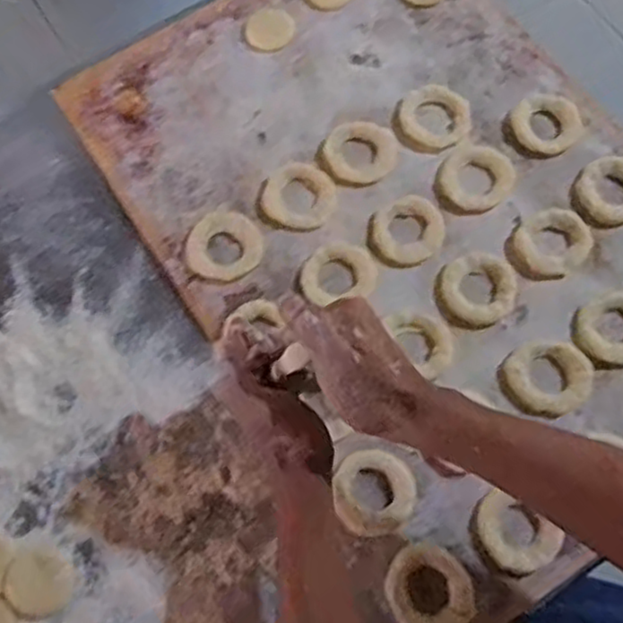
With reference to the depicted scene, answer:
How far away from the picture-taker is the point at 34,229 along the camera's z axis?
634 millimetres

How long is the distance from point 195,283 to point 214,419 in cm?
11.9

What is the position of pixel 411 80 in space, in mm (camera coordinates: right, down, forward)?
(97, -224, 683)

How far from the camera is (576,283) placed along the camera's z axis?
0.616 metres

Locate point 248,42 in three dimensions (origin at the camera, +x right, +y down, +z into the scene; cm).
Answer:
(-6.2, -26.6, 68.8)

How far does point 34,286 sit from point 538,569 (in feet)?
1.544

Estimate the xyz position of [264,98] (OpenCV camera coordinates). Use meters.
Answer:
(-0.045, -0.204, 0.666)

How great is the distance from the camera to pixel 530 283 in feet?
2.019

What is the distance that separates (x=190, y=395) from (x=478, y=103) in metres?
0.374

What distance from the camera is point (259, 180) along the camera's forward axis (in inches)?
24.85

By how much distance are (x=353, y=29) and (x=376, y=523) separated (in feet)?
1.493

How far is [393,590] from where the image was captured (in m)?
0.537

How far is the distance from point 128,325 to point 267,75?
0.278 meters

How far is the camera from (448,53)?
688mm

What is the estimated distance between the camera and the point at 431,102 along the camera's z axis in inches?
25.65

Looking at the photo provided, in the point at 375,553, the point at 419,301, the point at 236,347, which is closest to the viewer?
the point at 236,347

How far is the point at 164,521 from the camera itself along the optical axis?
1.841 feet

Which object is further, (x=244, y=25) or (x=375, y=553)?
(x=244, y=25)

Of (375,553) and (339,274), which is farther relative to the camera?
(339,274)

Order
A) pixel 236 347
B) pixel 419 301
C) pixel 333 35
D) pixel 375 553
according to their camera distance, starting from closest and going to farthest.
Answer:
pixel 236 347, pixel 375 553, pixel 419 301, pixel 333 35

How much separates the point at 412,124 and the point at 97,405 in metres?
0.377

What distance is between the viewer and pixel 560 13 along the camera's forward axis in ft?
6.013

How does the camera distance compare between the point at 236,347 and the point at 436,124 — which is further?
the point at 436,124
